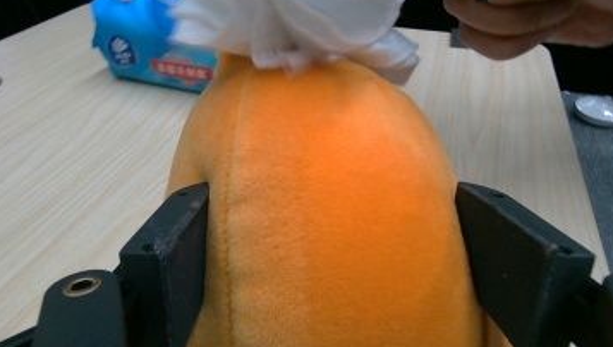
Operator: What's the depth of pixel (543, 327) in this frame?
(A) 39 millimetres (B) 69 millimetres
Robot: B
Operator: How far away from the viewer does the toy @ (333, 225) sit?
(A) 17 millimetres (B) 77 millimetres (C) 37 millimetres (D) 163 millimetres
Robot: B
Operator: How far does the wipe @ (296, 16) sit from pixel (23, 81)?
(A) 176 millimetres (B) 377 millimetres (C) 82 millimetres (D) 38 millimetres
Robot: B
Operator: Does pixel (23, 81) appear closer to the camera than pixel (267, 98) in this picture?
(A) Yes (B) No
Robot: B
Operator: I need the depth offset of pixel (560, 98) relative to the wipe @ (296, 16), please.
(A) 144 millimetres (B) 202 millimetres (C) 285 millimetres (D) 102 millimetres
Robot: B
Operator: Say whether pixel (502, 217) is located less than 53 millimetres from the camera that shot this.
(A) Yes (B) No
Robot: B
